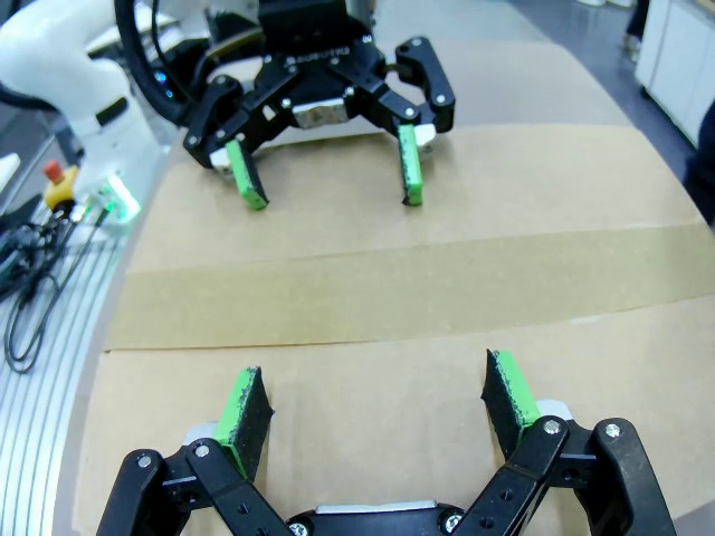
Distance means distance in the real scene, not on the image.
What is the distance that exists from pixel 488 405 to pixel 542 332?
0.04m

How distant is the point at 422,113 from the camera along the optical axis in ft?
0.68

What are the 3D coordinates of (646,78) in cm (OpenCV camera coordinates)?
(171.7, -117.6, 178.7)

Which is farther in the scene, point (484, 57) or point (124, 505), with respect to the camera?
point (484, 57)

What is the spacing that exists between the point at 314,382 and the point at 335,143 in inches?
6.38

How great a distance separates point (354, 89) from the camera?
216 mm

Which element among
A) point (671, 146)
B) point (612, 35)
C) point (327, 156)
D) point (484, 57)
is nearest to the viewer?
point (327, 156)

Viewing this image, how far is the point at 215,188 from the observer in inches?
9.55

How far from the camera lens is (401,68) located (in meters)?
0.24

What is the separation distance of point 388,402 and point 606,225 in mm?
149

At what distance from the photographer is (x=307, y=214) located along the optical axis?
219 mm

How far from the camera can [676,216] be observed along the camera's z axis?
188 mm

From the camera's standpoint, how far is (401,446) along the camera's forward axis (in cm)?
13.8

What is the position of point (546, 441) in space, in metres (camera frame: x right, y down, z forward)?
(0.047, 0.041, 0.089)

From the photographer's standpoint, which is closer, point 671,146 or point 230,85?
point 230,85

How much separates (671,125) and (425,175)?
7.811 ft

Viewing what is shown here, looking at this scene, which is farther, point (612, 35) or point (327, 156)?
point (612, 35)

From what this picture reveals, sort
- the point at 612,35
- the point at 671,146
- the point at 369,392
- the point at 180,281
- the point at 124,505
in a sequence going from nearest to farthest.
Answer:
the point at 124,505 < the point at 369,392 < the point at 180,281 < the point at 671,146 < the point at 612,35

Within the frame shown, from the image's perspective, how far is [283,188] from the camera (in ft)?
0.77

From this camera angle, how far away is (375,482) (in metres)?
0.13

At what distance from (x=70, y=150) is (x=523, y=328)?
246.1 centimetres

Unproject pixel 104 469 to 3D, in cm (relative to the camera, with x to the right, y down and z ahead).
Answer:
(-10.8, 8.3, 13.6)

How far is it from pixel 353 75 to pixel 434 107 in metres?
0.05
